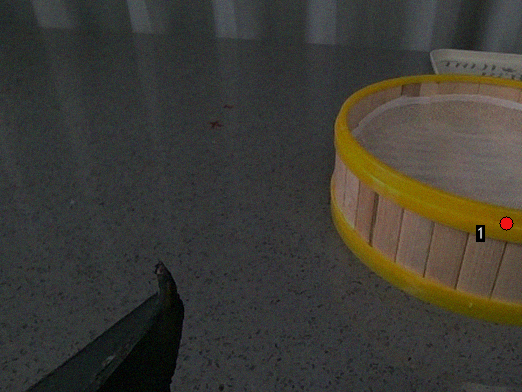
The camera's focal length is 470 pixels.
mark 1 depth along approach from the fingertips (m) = 0.103
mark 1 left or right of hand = right
